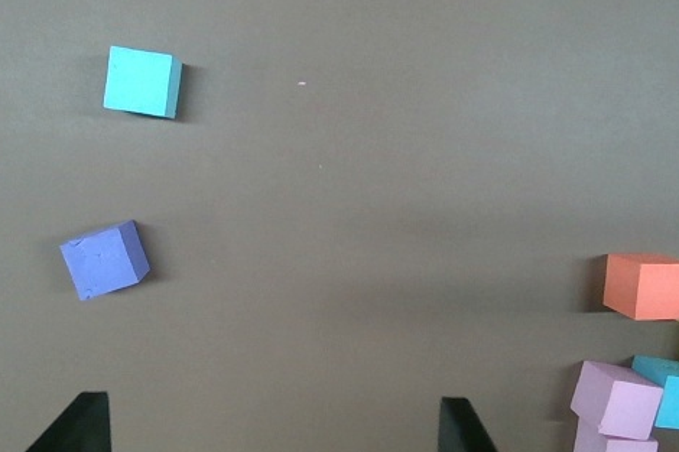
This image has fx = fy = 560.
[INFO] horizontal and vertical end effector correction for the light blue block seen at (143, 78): Left by 14.9 cm, then up by 15.8 cm
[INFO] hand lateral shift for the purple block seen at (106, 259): Left by 19.4 cm
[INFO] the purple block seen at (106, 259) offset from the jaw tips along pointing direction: 39.1 cm
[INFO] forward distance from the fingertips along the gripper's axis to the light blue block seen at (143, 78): 38.1 cm
